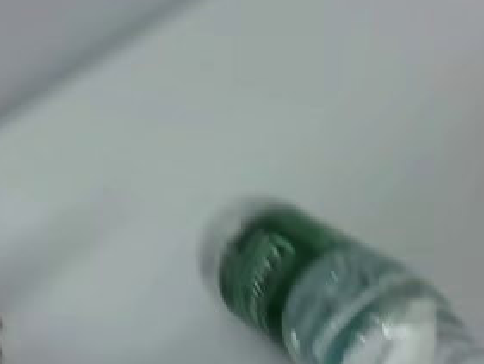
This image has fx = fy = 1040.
Query: i need the depth for the bottle at (x=352, y=313)
Answer in millimetres.
Result: 408 mm.
Query: Taking the surface at (x=286, y=270) as the reference, how far behind it is the surface at (x=15, y=240) in depth? Answer in millimetres.
Result: 237 mm.
Query: Say which is more distant from the camera: the surface at (x=57, y=161) or the surface at (x=83, y=296).
Result: The surface at (x=57, y=161).
Query: is the surface at (x=207, y=36) behind the surface at (x=183, y=207) depth-wise
Result: Yes.
Query: Depth estimate for the surface at (x=135, y=282), please. Answer in millimetres.
Result: 580 mm.
